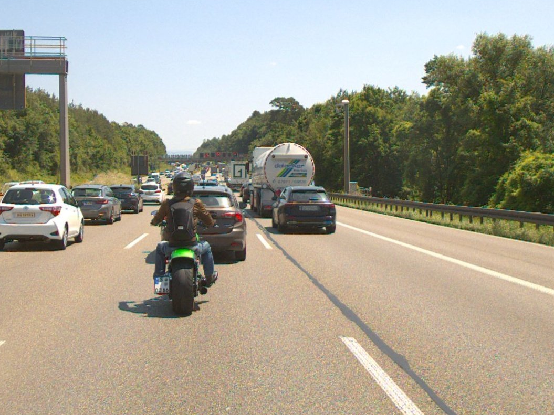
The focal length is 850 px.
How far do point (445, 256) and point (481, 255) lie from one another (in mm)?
1186

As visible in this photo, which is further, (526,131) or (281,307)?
(526,131)

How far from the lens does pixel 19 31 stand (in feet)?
145

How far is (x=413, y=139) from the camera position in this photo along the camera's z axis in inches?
2908

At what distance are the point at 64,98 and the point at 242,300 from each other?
34.1 meters

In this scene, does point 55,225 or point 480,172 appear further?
point 480,172

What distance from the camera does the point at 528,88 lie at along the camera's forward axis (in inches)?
2470

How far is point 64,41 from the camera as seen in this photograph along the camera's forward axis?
1730 inches

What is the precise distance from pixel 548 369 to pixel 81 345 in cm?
429

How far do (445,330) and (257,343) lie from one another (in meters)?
2.16

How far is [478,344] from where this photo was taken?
8556mm

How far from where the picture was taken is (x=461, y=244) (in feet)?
75.5

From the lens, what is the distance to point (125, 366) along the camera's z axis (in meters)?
7.20

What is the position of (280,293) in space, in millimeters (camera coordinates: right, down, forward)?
(50, 1185, 12312)

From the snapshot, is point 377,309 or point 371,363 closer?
point 371,363

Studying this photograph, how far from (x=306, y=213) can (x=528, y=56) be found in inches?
1701

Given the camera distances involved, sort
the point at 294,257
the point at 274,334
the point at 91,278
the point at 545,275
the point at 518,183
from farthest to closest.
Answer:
the point at 518,183 > the point at 294,257 > the point at 545,275 > the point at 91,278 > the point at 274,334

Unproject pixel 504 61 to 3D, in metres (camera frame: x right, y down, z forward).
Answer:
(17.06, -10.53, 64.37)

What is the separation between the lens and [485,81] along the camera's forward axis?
64155 millimetres

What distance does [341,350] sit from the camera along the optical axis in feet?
26.5

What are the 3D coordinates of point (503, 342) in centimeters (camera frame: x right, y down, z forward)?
(228, 130, 869)

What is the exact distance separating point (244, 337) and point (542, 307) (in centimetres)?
446

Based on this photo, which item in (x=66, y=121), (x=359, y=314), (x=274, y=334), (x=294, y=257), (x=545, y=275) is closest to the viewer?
(x=274, y=334)
